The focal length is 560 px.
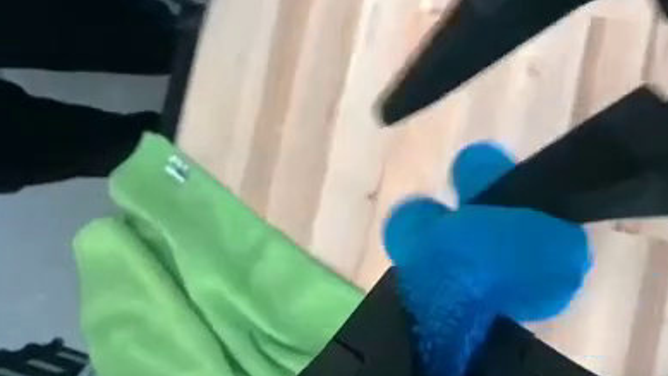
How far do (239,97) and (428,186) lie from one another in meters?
0.18

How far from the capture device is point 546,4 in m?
0.12

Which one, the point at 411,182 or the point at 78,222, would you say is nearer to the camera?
the point at 411,182

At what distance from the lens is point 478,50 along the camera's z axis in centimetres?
13.3

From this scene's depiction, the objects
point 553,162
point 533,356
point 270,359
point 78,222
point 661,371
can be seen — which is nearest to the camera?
point 533,356

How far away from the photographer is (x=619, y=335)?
379mm

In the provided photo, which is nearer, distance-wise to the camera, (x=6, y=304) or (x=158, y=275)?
(x=158, y=275)

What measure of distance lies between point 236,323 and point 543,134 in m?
0.28

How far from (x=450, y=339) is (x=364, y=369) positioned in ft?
0.06

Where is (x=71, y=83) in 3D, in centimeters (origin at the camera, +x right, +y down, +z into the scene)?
(-69.5, -27.8, 154.0)

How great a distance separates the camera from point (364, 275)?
43.8cm

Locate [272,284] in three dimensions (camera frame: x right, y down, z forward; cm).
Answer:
(-4.8, 7.7, 45.0)

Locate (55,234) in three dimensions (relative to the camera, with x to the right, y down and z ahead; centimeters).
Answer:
(-72.8, 12.3, 151.9)

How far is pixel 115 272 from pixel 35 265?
121.5 centimetres

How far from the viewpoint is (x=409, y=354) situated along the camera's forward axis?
6.9cm

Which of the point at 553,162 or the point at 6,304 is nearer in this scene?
the point at 553,162

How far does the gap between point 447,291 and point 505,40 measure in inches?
2.74

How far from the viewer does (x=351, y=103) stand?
456 mm

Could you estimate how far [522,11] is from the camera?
0.407 feet

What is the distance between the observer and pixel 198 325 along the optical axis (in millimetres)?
442

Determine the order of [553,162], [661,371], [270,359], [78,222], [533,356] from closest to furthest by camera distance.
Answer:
[533,356]
[553,162]
[661,371]
[270,359]
[78,222]

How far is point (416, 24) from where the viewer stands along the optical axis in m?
0.45

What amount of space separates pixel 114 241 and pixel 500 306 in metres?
0.45
